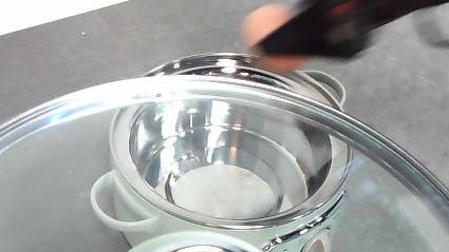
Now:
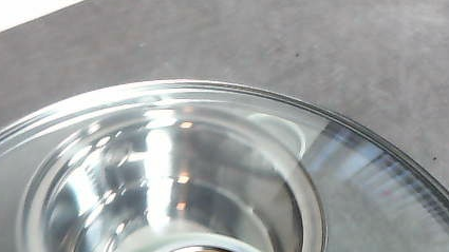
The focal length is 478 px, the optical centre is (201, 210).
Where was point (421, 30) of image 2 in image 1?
out of view
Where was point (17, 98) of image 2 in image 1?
[109, 59]
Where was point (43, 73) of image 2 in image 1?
[132, 42]
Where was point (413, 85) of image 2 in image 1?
out of view
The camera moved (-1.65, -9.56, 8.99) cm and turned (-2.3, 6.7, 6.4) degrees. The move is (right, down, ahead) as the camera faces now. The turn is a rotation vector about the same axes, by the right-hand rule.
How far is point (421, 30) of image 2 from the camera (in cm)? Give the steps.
In image 1: out of view, so can't triangulate
Depth by eye ≈ 75.9 cm
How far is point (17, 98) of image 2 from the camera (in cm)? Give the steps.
In image 1: (109, 59)
Lens distortion: small
Corrected for the turn = (109, 59) rotated by (2.3, -6.7, -6.4) degrees = (29, 47)
Disparity in y = 47 - 98 = -51 px
Pixels from centre = 47 - 210 = -163 px
Depth = (focal length × move down - pixels from centre × move ahead) / disparity = (478 × (-9.56) - (-163) × 8.99) / (-51) = (-4569.68 - (-1465.37)) / (-51) = -3104.31 / (-51) = 60.9 cm
